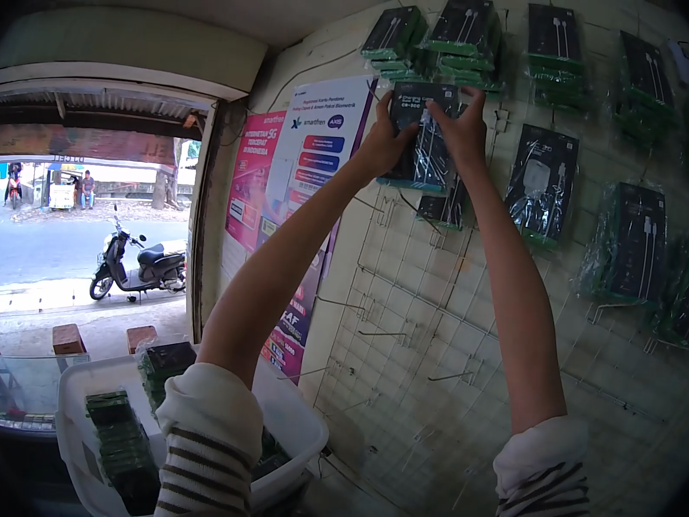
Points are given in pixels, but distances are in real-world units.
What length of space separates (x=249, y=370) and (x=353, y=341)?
0.523 metres

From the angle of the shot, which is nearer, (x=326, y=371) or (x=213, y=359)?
(x=213, y=359)

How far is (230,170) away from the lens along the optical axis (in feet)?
4.155

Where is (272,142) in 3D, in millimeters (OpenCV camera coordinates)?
(-290, -461, 964)

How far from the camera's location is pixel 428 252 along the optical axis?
1.807 feet

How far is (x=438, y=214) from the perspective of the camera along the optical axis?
46.7cm

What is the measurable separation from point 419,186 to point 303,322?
2.171 feet

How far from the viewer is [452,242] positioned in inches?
19.95

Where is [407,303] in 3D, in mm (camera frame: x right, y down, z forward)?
(144, 104, 594)

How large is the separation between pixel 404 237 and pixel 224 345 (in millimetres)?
476

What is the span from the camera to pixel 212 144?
1.145 meters

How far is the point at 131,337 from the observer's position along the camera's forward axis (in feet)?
5.154

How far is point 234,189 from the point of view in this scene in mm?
1226

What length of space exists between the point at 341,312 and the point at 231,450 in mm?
601

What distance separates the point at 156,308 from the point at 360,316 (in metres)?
3.304

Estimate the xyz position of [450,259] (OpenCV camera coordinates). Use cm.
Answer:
(21.9, 0.4, 51.8)

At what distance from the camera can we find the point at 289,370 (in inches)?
37.74

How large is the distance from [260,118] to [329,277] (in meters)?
0.802

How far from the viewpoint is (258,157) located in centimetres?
104.7

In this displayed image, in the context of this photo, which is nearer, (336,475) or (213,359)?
(213,359)
